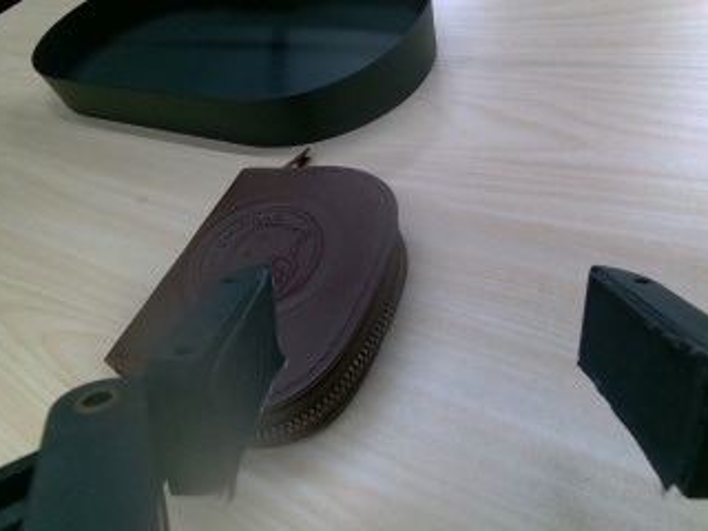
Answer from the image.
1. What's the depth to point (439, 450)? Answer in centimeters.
14.7 cm.
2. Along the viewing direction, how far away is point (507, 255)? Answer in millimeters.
183 mm.
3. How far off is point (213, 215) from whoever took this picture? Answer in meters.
0.201 m.
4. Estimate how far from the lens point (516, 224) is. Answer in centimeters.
19.1 cm.
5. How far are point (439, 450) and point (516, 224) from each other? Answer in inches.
3.7 in.
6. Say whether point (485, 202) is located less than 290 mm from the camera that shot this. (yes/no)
Yes.
